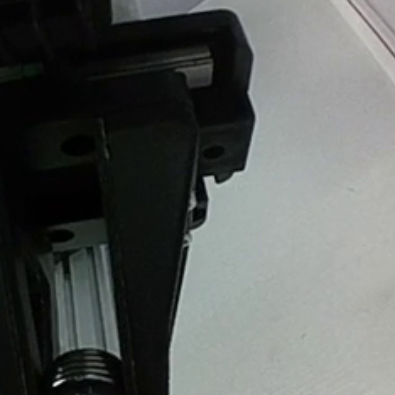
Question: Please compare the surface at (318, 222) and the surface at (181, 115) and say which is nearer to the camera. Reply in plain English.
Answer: The surface at (181, 115), I think.

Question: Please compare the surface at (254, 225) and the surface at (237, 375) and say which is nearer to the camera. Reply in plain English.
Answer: The surface at (237, 375), I think.

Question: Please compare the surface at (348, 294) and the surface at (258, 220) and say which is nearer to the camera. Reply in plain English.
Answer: The surface at (348, 294), I think.

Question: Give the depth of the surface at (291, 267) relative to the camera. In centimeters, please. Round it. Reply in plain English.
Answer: Estimated at 43 centimeters.

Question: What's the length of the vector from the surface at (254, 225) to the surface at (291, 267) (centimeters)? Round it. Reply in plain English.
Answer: My estimate is 6 centimeters.

